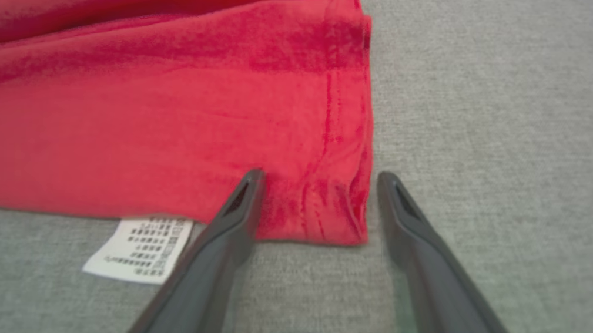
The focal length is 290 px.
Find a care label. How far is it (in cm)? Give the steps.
Location: (141, 248)
Edges: (133, 282), (141, 217)
Size in the image = √((141 − 133)² + (282 − 217)²) = 65 px
Physical size ≈ 2.1 cm
Distance = focal length × physical size ÷ size in the image = 290 × 2.1 ÷ 65 = 9.4 cm
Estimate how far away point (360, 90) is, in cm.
12.3
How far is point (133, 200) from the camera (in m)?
0.099
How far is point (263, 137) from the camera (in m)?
0.113
